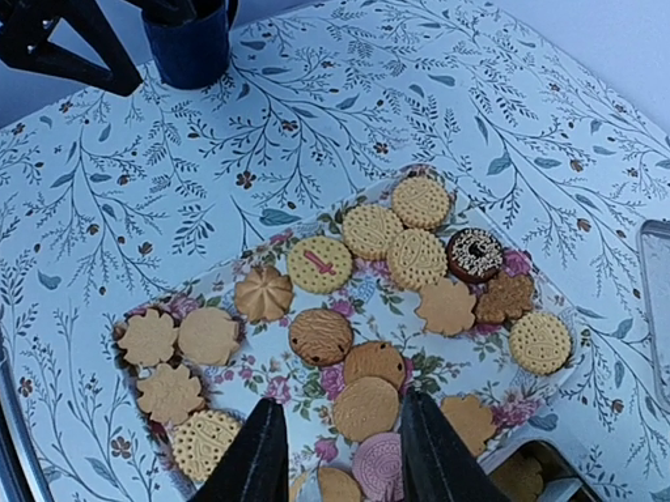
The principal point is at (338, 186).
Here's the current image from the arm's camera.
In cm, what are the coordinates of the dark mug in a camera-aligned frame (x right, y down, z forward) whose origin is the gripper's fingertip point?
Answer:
(-14.5, -18.6, 32.2)
